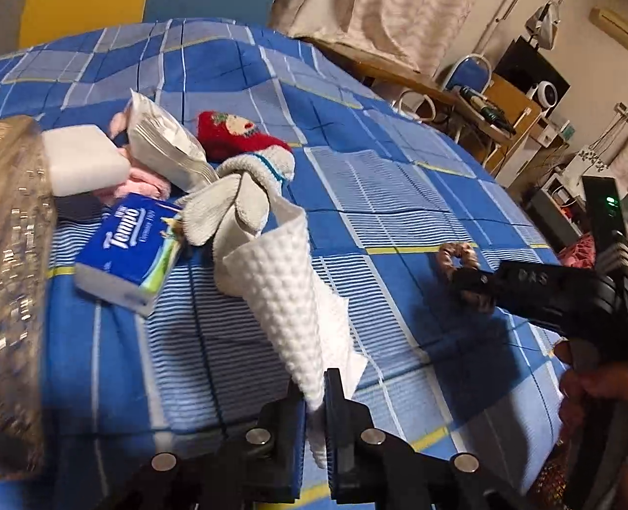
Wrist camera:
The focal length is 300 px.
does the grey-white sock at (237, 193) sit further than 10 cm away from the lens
yes

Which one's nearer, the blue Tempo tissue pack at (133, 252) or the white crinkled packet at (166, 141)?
the blue Tempo tissue pack

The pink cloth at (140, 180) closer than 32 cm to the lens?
yes

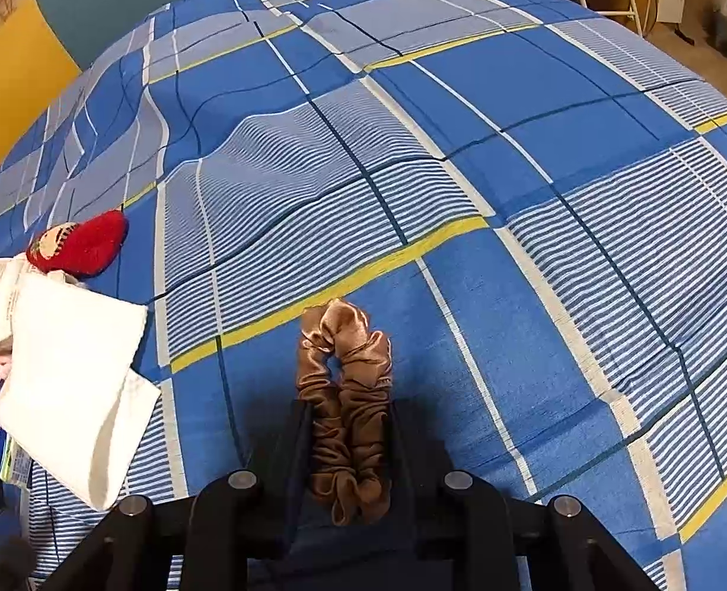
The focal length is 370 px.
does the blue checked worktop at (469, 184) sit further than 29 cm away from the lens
no

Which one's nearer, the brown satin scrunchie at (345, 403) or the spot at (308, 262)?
the brown satin scrunchie at (345, 403)

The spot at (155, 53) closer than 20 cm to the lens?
no

